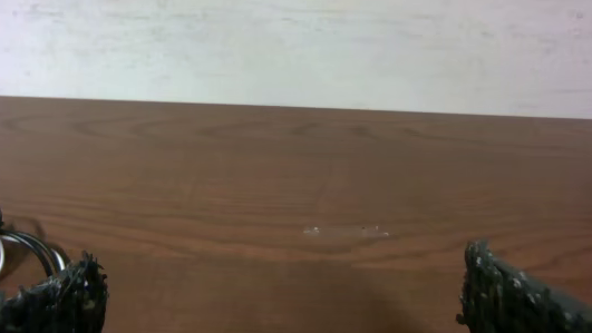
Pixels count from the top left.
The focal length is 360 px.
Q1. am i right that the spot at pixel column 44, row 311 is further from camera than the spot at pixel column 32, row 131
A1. No.

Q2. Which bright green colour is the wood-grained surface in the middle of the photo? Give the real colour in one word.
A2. Brown

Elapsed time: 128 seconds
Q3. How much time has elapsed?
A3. 128 seconds

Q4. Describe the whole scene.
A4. A brown surface with a wood grain fills most of the view, with a pale, faintly marked area above it. Two dark, rough-textured gripper fingers poke in at the bottom corners, and some curved dark and light item shows at the left edge. The middle of the surface is empty apart from a few small pale marks.

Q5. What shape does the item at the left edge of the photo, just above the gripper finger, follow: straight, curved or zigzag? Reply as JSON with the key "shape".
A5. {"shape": "curved"}

